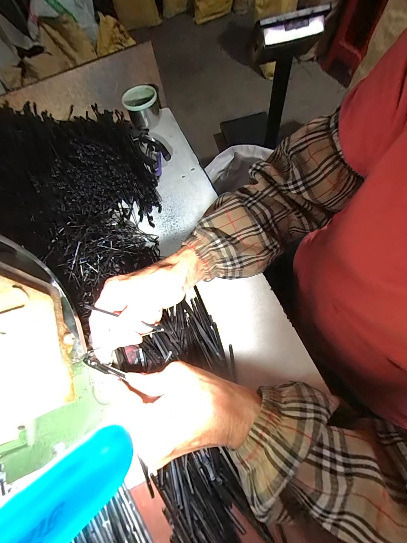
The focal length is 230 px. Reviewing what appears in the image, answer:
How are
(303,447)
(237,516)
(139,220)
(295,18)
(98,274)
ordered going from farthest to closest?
(295,18), (139,220), (98,274), (237,516), (303,447)

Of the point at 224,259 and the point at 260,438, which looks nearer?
the point at 260,438

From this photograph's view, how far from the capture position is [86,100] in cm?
46.0

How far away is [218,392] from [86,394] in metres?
0.18

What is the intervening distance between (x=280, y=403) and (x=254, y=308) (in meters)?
0.13

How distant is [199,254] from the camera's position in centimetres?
26.4

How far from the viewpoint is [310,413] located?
17.5cm

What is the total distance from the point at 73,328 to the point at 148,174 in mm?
316

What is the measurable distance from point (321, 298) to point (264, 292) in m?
0.10

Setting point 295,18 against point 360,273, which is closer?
point 360,273

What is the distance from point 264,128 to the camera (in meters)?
1.57

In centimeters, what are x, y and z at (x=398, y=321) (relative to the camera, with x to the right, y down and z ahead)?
(18.2, 4.7, 21.2)

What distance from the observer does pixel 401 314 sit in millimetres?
208

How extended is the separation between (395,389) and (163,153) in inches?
20.66

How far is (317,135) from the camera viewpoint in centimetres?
25.3

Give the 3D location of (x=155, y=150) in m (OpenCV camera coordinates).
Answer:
(-0.096, -0.244, 0.456)

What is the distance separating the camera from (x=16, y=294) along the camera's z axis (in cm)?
13.6

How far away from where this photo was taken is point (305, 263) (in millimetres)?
355

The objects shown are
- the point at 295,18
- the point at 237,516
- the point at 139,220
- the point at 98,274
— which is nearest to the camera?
the point at 237,516

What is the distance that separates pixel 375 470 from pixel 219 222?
0.831 feet

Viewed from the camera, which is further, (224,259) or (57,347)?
(224,259)

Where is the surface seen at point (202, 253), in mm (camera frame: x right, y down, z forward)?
(-2, -21, 265)

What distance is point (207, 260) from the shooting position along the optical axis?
270 mm
